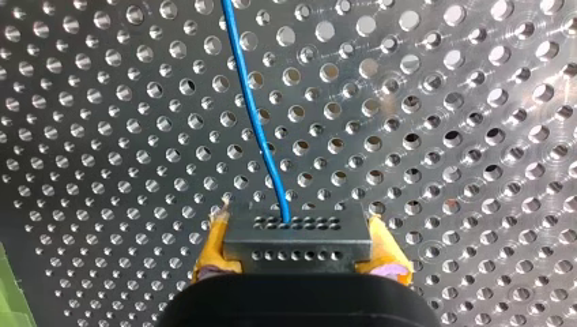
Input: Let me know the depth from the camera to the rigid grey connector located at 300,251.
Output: About 4.4 inches
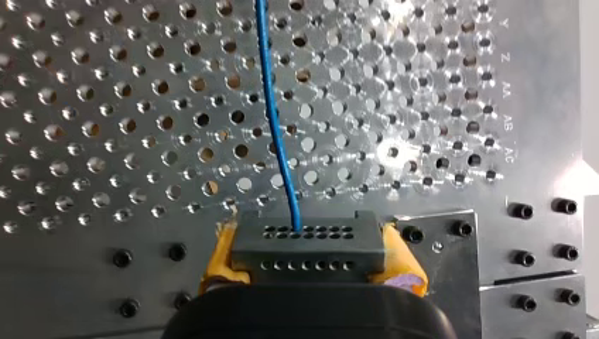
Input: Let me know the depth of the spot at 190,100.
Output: About 9.5 inches
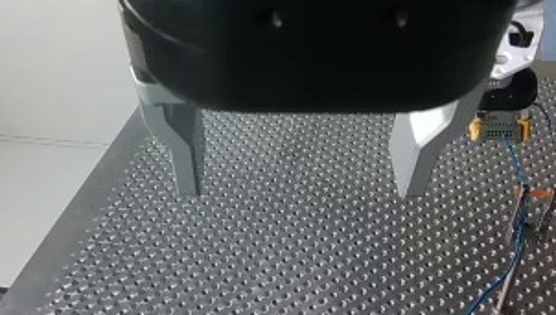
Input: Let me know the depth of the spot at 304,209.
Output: About 28.3 inches
